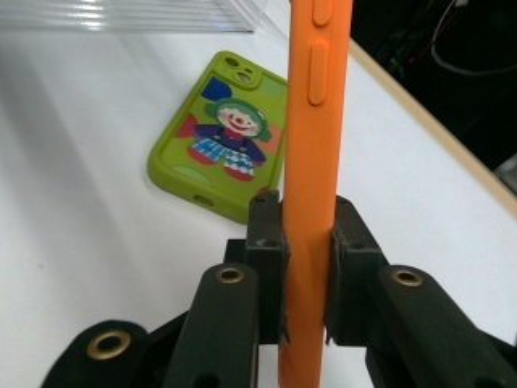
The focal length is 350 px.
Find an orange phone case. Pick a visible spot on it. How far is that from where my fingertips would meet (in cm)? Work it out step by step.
Where the fingertips would meet: pixel (291, 214), depth: about 11.2 cm
Orange phone case: pixel (312, 162), depth: about 7.4 cm
Ahead = object depth - fingertip depth = 7.4 - 11.2 = -3.8 cm
Right of the fingertips: about 0.1 cm
Down from the fingertips: about -1.3 cm
Distance = sqrt(ahead^2 + right^2 + down^2) = sqrt((-3.8)^2 + 0.1^2 + (-1.3)^2) = 4.0 cm
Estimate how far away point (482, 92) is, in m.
1.332
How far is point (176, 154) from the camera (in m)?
0.201
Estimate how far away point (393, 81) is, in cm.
48.4
